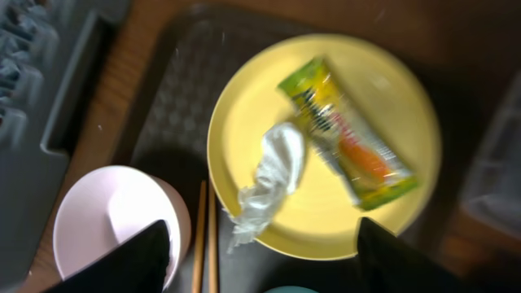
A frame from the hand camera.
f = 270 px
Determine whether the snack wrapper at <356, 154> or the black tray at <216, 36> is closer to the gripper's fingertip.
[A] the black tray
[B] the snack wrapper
[B]
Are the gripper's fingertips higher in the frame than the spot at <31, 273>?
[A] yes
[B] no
[A]
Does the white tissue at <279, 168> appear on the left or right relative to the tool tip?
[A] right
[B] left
[A]
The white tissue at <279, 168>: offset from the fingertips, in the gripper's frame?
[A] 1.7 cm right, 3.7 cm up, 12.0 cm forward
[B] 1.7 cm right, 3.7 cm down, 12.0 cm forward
[B]
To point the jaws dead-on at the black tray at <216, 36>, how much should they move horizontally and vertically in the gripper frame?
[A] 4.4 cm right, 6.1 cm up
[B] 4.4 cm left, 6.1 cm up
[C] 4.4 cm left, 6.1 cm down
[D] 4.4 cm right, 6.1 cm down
[B]
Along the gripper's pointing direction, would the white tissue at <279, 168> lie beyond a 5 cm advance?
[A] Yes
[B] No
[A]
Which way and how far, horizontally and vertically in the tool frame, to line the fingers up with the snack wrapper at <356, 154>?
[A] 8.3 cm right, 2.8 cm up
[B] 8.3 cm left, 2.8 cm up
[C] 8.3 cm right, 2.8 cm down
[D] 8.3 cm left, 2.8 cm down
[C]
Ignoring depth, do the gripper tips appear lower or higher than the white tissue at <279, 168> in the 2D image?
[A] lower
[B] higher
[A]
